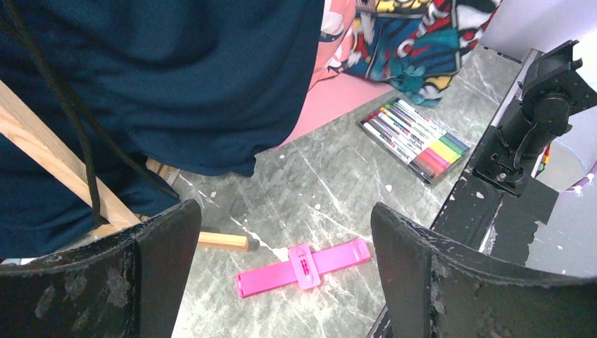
(1) Is the pink clip @ [303, 266] still farther away than 10 centimetres along the line the tool tip is pointing? Yes or no?
Solution: no
(2) By how much, and which way, is the pink clip @ [303, 266] off to the side of the gripper, in cm? No need to be exact. Use a full sentence.
Solution: The side offset from the fingertips to the pink clip @ [303, 266] works out to 1 centimetre right.
(3) How far must the jaws travel forward to reach the level of the marker pack @ [415, 138], in cm? No need to be exact. Use a full sentence.
Solution: The remaining forward travel before the fingers are even with the marker pack @ [415, 138] is 25 centimetres.
(4) Looking at the image, is the marker pack @ [415, 138] situated on the gripper's left or right? Use a full sentence.
Solution: From the hand's current position, the marker pack @ [415, 138] is to the right.
